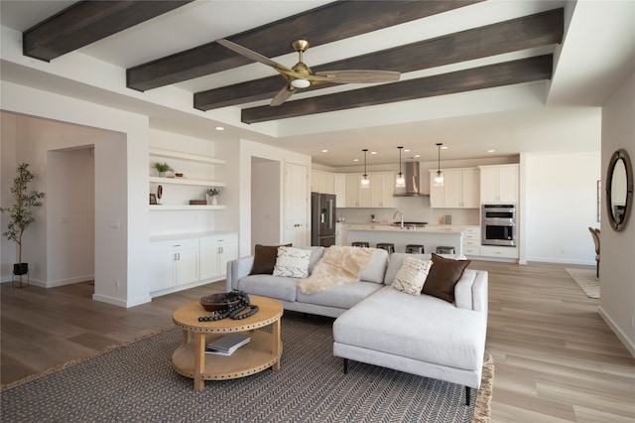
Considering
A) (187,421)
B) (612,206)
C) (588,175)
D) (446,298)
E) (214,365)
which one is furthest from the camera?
(588,175)

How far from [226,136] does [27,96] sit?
9.54 ft

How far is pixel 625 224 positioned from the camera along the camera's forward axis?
3.41m

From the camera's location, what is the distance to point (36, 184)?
591 cm

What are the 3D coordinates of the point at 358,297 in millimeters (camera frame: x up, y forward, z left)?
(-887, 3584, -426)

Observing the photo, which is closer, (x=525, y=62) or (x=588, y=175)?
(x=525, y=62)

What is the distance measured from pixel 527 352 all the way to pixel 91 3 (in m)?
4.67

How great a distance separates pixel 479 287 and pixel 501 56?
234cm

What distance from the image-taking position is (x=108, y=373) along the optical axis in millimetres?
2777

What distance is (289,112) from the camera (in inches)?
200

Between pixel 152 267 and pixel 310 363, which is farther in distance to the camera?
pixel 152 267

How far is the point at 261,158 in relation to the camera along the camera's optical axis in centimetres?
687

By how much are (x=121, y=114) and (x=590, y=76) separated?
17.2 feet

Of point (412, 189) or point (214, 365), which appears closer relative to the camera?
point (214, 365)

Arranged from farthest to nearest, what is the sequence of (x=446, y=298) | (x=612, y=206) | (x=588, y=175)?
(x=588, y=175)
(x=612, y=206)
(x=446, y=298)

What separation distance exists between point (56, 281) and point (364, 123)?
18.7ft

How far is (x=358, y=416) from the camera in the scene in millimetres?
2234

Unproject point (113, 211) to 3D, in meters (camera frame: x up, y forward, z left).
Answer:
(0.01, 4.75, 2.80)

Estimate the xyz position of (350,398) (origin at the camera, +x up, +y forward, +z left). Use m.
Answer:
(-1.32, 2.44, -0.23)

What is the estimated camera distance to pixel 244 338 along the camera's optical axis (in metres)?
3.02

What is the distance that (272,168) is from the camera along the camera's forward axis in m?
7.35

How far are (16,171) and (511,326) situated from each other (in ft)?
26.1

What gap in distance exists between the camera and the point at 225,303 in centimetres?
278
